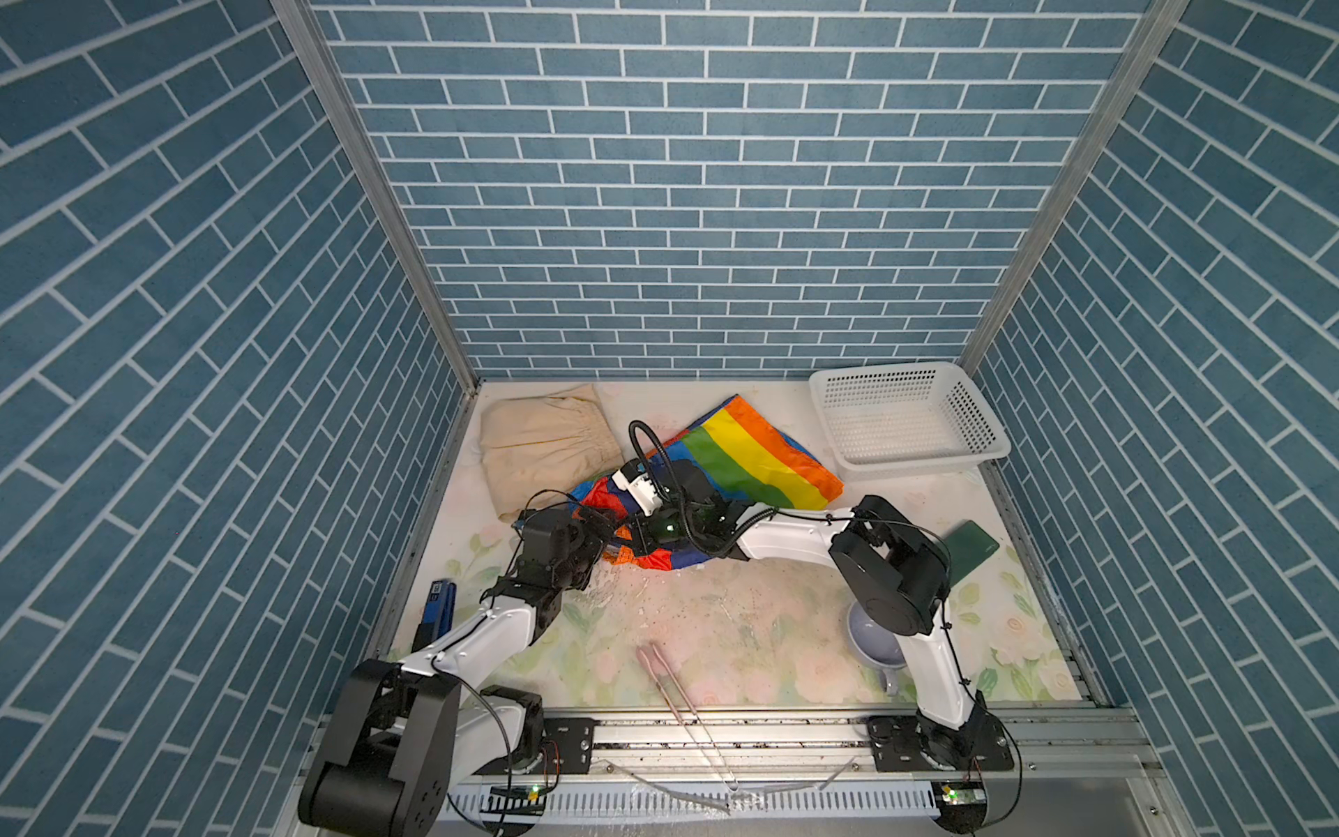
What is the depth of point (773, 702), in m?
0.800
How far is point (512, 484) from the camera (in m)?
1.014
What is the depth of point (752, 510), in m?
0.710
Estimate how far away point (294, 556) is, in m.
0.721
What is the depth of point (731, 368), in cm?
125.8
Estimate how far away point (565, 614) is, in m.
0.881
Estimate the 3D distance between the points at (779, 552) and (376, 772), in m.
0.460
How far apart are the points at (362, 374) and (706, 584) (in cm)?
69.4
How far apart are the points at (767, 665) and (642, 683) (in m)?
0.201
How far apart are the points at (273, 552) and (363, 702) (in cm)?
38.7
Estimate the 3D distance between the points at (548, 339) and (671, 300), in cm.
31.2
